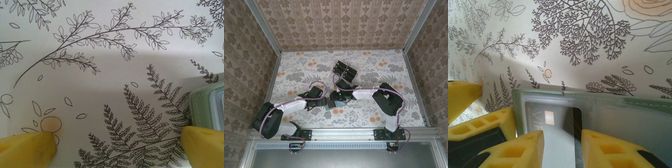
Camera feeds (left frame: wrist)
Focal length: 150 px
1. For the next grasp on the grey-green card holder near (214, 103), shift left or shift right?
Right.
